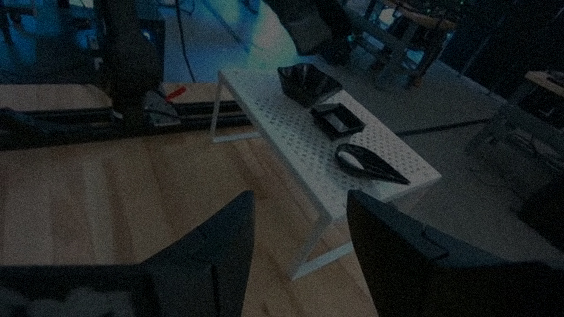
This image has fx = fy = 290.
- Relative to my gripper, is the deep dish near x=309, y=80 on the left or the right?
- Pretty sure it's right.
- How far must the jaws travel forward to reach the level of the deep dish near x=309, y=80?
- Approximately 16 inches.
